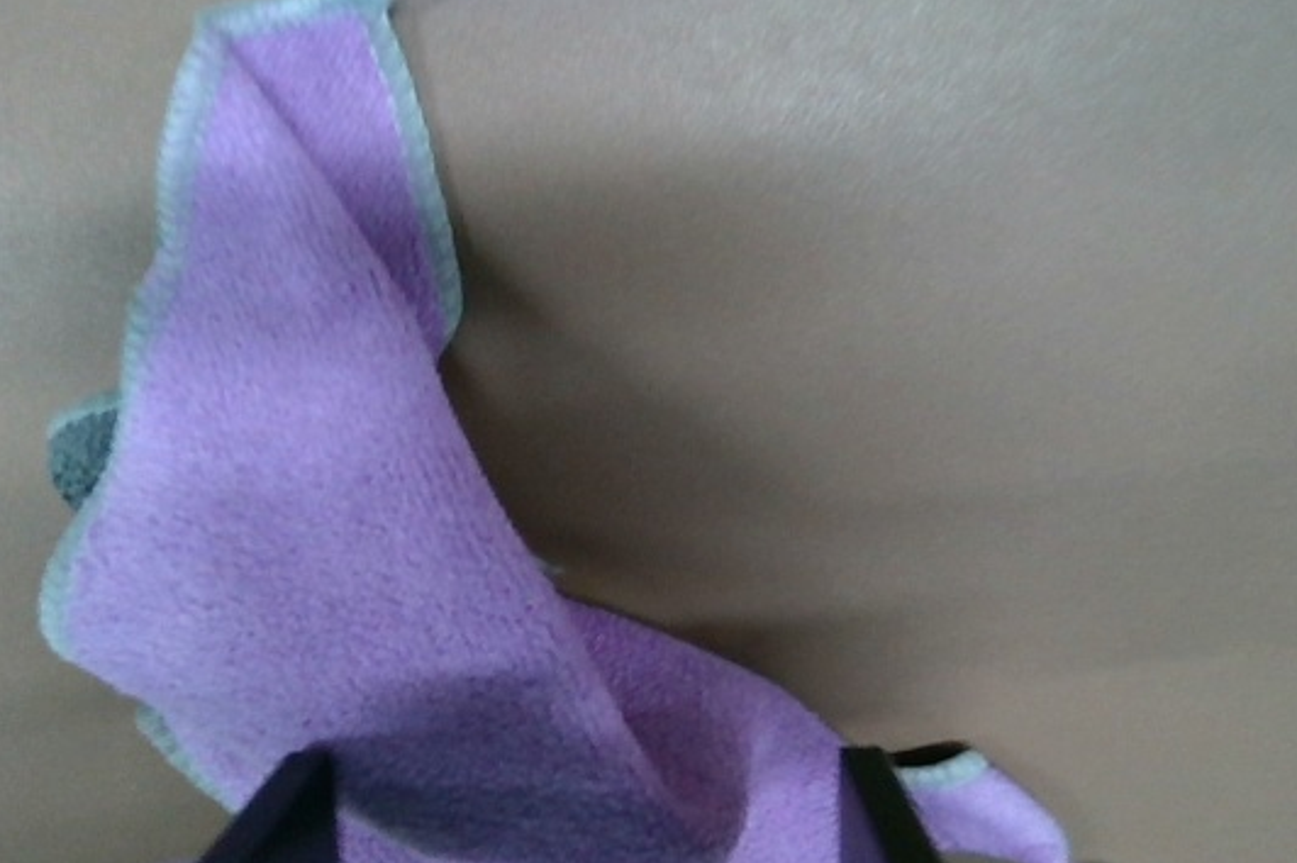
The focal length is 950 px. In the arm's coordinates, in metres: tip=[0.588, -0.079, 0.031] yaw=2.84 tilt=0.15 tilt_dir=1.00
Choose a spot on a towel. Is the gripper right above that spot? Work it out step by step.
Towel: at (352, 544)
Spot straight below the gripper: (587, 766)
Offset right in the picture: about -0.032 m
Offset up in the picture: about 0.047 m
Picture right, in the arm's axes = (cos(yaw), sin(yaw)) = (cos(2.84), sin(2.84)) = (-0.955, 0.297)
Picture up, in the arm's axes = (-sin(yaw), cos(yaw)) = (-0.297, -0.955)
Move = offset right * picture right + offset up * picture up = -0.032 * (-0.955, 0.297) + 0.047 * (-0.297, -0.955) = (0.017, -0.054) m
Target = tip + move = (0.588, -0.079) + (0.017, -0.054) = (0.605, -0.133) m
Distance to move = sqrt(0.017^2 + (-0.054)^2) = 0.057 m
Lined up (within 0.02 m)? 0.057 >= 0.02, so no
